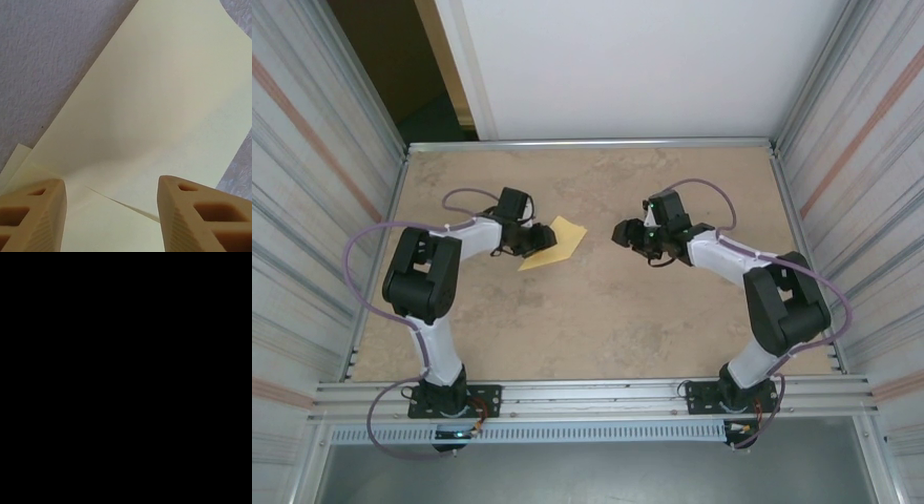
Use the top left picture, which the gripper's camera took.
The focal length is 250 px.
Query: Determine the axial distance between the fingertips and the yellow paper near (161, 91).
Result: 3.1 cm.
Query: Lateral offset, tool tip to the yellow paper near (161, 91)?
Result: Right: 2.3 cm.
